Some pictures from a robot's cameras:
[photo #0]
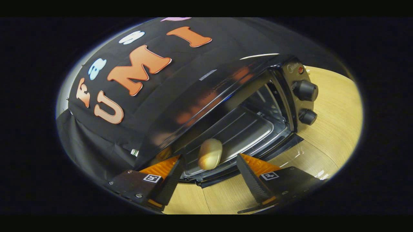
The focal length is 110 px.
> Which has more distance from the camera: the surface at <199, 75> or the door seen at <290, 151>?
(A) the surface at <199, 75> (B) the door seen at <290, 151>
(A) the surface at <199, 75>
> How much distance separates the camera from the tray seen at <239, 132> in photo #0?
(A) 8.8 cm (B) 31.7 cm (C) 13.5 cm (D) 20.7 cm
(D) 20.7 cm
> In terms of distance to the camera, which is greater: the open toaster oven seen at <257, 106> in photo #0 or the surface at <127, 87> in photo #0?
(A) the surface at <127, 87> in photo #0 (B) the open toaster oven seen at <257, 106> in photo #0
(A) the surface at <127, 87> in photo #0
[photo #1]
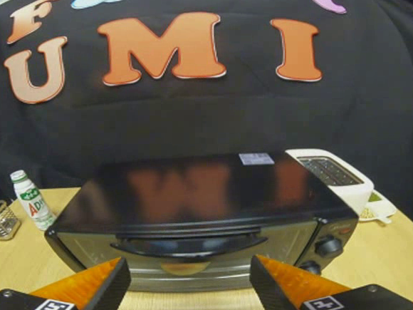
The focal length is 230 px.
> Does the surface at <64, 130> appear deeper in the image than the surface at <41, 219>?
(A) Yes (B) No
(A) Yes
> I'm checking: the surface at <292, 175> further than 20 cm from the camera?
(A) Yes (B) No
(A) Yes
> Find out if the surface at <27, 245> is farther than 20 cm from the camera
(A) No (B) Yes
(B) Yes
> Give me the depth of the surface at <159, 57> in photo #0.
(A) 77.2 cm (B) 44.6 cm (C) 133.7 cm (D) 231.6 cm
(B) 44.6 cm
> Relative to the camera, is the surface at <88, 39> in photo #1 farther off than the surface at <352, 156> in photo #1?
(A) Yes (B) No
(B) No
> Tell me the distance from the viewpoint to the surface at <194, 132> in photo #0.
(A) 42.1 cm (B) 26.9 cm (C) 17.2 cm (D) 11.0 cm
(D) 11.0 cm
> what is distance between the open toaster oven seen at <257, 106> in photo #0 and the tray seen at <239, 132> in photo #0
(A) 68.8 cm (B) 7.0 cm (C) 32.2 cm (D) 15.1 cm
(B) 7.0 cm
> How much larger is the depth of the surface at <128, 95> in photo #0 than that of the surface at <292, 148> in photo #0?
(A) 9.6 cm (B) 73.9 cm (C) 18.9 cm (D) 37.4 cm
(D) 37.4 cm
